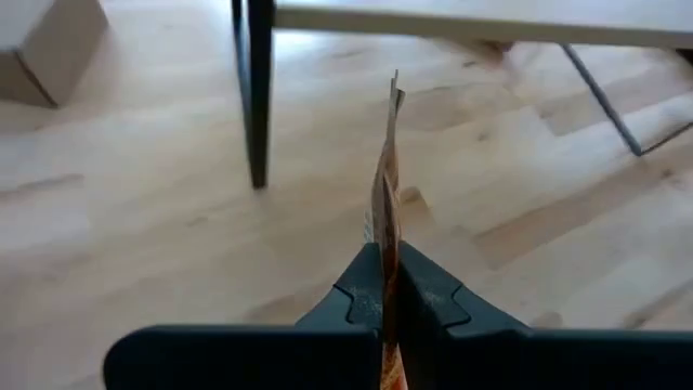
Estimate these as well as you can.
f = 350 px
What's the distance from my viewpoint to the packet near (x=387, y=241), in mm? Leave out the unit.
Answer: 97
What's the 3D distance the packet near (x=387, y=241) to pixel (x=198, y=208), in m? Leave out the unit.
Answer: 0.189
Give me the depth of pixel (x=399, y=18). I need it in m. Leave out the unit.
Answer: 0.154
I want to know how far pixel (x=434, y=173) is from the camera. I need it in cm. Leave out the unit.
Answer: 30.6
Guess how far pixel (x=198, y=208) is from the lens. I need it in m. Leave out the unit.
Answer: 0.246
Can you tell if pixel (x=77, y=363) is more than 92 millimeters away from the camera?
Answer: Yes
